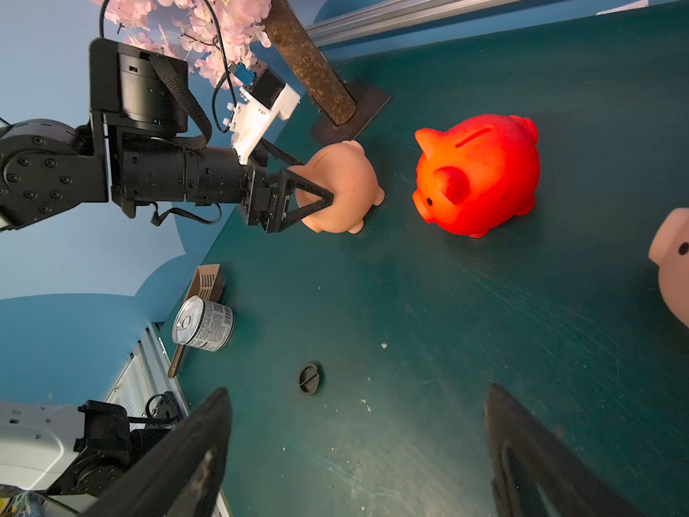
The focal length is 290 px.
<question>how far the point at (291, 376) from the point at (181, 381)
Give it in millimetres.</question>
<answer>approx. 267 millimetres</answer>
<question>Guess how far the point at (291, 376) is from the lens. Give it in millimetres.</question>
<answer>approx. 401 millimetres</answer>
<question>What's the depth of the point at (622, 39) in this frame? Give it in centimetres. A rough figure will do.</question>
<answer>approx. 32 centimetres</answer>
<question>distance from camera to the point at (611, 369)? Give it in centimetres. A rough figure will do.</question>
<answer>approx. 23 centimetres</answer>
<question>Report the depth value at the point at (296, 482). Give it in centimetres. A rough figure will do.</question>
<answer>approx. 34 centimetres</answer>
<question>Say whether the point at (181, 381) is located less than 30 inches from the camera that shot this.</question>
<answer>yes</answer>
